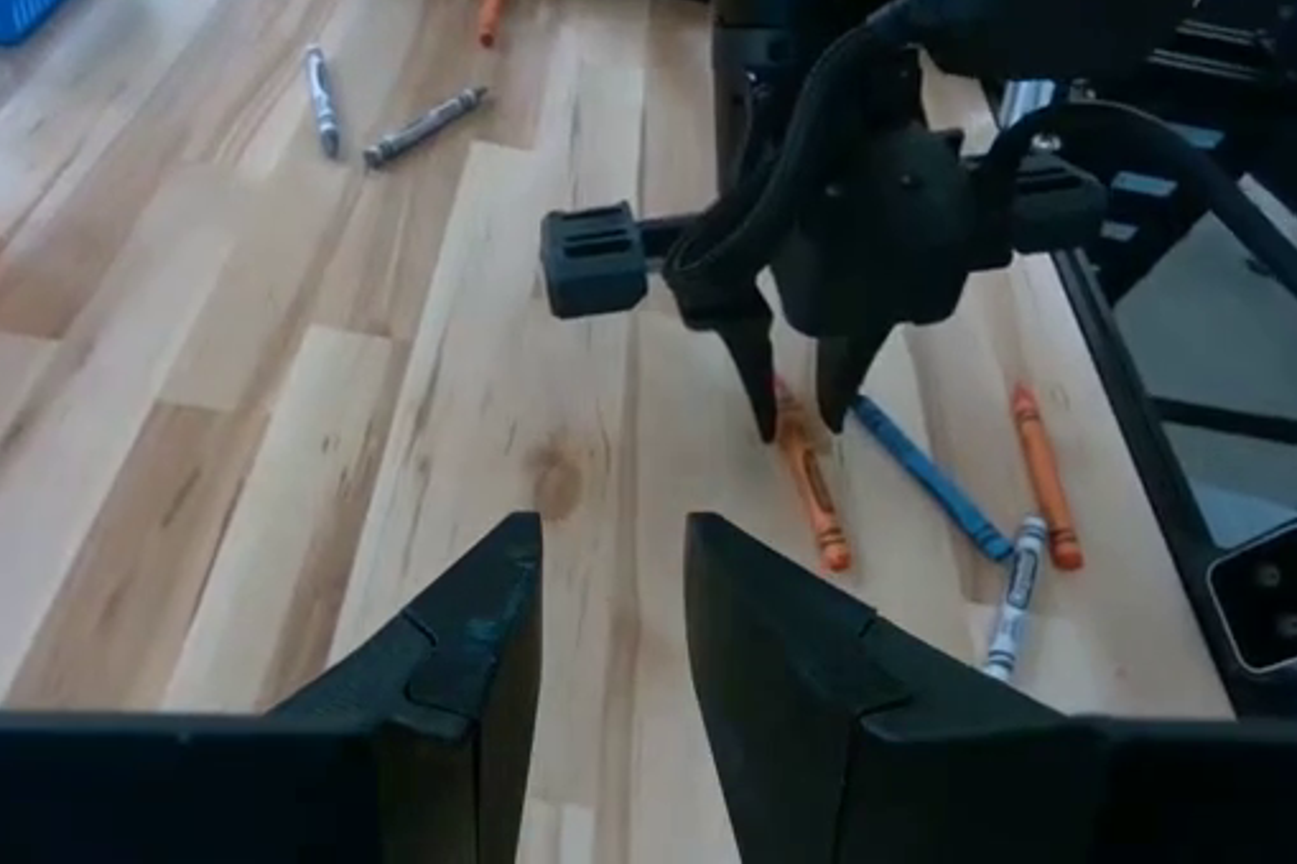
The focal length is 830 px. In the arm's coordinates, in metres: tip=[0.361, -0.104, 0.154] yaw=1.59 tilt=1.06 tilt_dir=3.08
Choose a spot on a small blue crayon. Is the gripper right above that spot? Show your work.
Small blue crayon: pixel (933, 480)
Spot straight below the gripper: (502, 850)
Gap right in the image ≈ 0.167 m
Gap up in the image ≈ 0.137 m
Image right, in the arm's axes = (cos(yaw), sin(yaw)) = (cos(1.59), sin(1.59)) = (-0.019, 1.000)
Image up, in the arm's axes = (-sin(yaw), cos(yaw)) = (-1.000, -0.019)
Move = gap right × image right + gap up × image up = 0.167 × (-0.019, 1.000) + 0.137 × (-1.000, -0.019) = (-0.140, 0.164) m
New position = tip + move = (0.361, -0.104) + (-0.140, 0.164) = (0.221, 0.060) m
Length of the move = √((-0.140)² + 0.164²) = 0.216 m
Lined up (within 0.02 m)? 0.216 ≥ 0.02, so no
